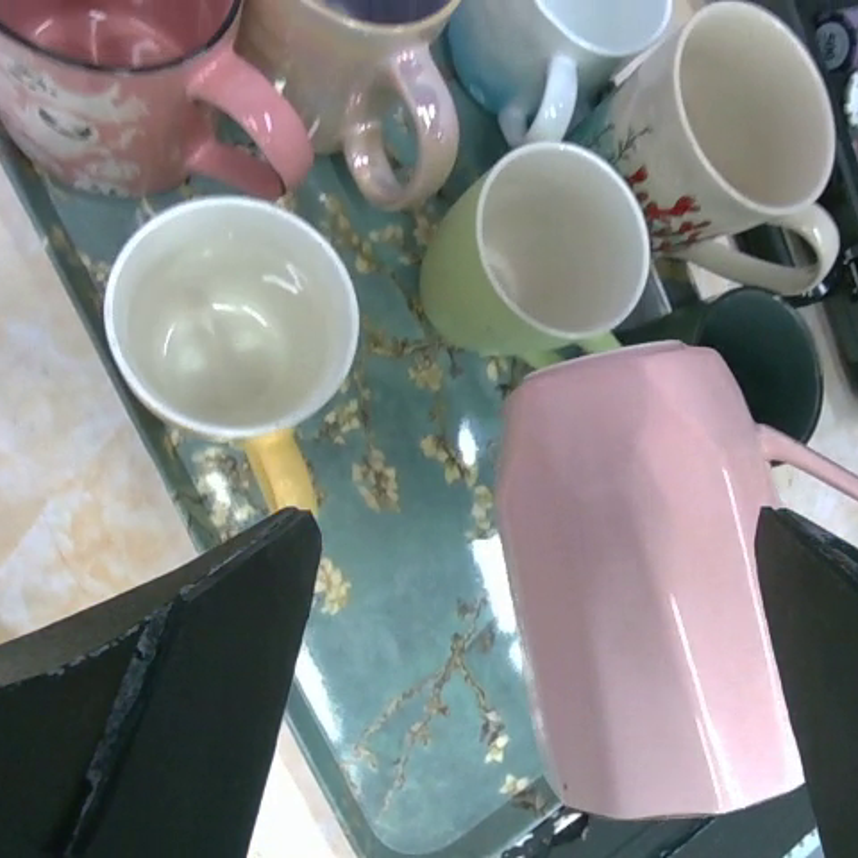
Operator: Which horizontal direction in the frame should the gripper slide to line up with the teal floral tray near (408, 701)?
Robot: left
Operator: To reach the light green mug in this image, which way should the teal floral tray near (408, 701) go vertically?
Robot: up
